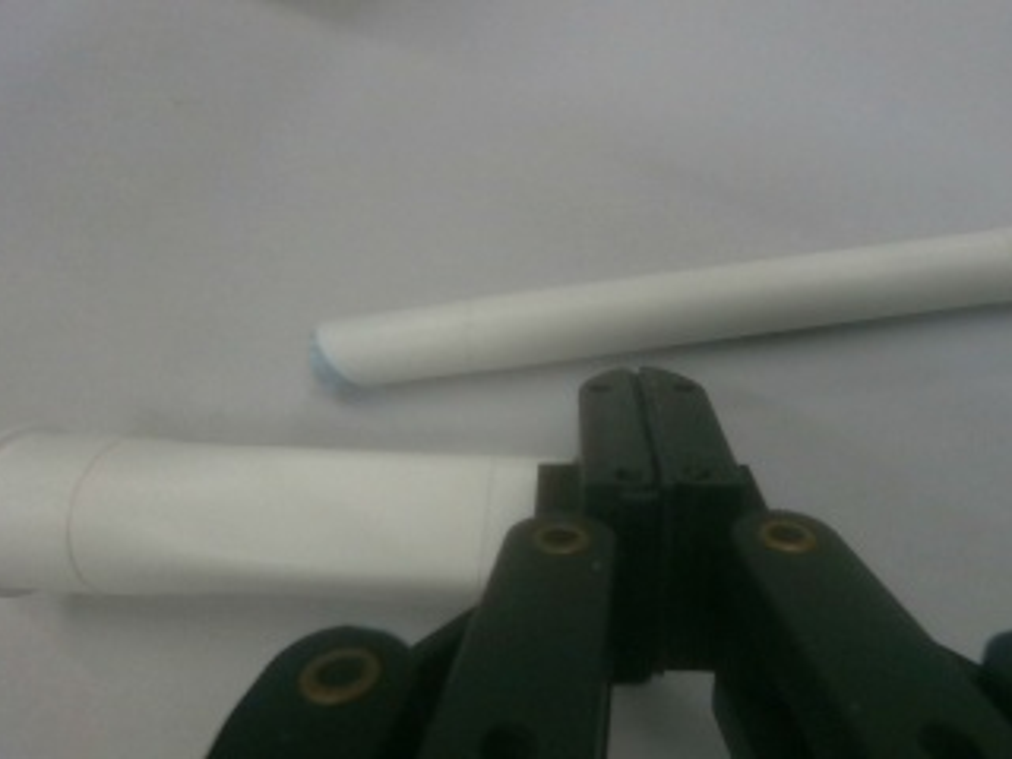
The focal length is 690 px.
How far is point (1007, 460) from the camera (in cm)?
10.9
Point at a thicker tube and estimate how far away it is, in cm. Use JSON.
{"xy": [226, 517], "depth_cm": 10.7}
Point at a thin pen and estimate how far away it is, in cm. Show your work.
Position in the image: (744, 302)
Edge pixels: (745, 265), (754, 334)
Size in the image = √((754 − 745)² + (334 − 265)²) = 70 px
Physical size ≈ 1.2 cm
Distance from the camera = focal length × physical size / size in the image = 690 × 1.2 / 70 = 11.8 cm
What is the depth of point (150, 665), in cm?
11.0
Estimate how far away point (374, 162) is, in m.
0.150
